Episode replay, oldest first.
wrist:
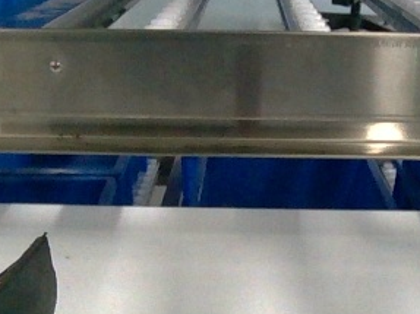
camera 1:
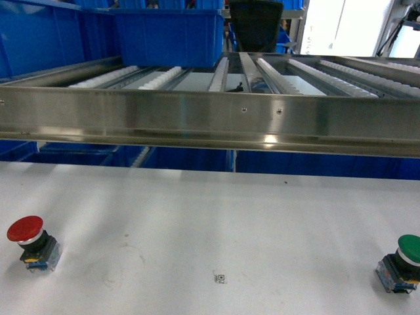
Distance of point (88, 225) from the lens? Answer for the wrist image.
about 51.2 centimetres
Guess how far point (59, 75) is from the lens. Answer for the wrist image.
about 42.9 centimetres
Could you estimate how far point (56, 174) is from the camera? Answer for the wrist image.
about 109.8 centimetres
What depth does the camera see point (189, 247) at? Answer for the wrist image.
about 48.5 centimetres
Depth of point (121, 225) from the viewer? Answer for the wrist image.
about 51.1 centimetres
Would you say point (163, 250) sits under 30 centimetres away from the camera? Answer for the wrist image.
no
